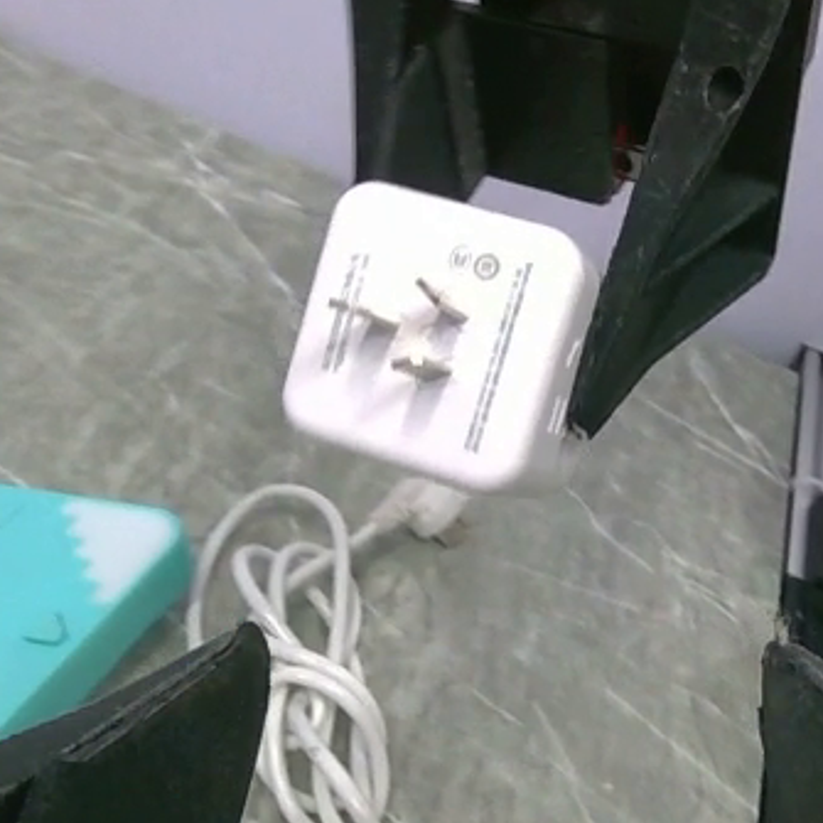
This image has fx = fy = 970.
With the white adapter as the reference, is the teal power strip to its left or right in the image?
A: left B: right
A
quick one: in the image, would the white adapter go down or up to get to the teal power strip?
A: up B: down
B
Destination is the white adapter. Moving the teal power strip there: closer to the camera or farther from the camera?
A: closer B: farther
A
